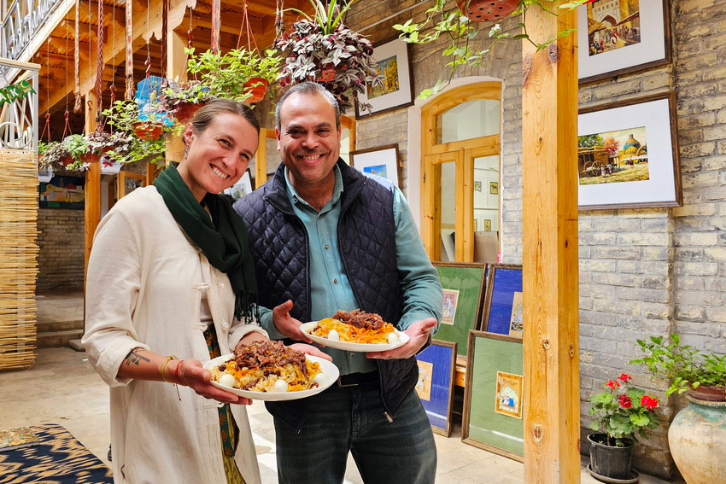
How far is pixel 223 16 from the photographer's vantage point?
5566 millimetres

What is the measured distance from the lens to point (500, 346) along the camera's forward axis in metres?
4.31

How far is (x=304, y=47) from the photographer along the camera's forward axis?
2.72 meters

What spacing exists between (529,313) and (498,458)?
2.26 meters

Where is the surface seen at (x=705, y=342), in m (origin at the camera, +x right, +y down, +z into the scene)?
(2.18, 0.64, 3.54)

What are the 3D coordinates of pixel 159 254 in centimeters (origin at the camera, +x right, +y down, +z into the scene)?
(-56, 4, 151)

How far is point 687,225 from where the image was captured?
3647 mm

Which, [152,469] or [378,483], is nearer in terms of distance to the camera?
[152,469]

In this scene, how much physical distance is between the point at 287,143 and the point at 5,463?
1684 millimetres

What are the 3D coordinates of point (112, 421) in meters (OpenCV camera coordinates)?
(-0.72, 0.51, 1.56)

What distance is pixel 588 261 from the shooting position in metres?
4.08

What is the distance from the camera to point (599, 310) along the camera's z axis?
4.02 meters

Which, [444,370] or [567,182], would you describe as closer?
[567,182]

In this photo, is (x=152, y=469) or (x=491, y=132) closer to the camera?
(x=152, y=469)

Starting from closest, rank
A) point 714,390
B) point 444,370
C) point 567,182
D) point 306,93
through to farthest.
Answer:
point 306,93 → point 567,182 → point 714,390 → point 444,370

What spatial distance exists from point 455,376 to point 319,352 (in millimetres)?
3131

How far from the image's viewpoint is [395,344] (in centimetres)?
159

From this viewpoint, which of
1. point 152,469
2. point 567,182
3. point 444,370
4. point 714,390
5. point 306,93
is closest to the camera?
point 152,469

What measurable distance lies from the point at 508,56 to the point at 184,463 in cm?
405

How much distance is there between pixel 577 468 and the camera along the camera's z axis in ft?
7.20

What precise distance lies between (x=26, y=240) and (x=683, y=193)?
6.98m

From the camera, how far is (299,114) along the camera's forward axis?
175 centimetres

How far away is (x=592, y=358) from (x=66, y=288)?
49.6 ft
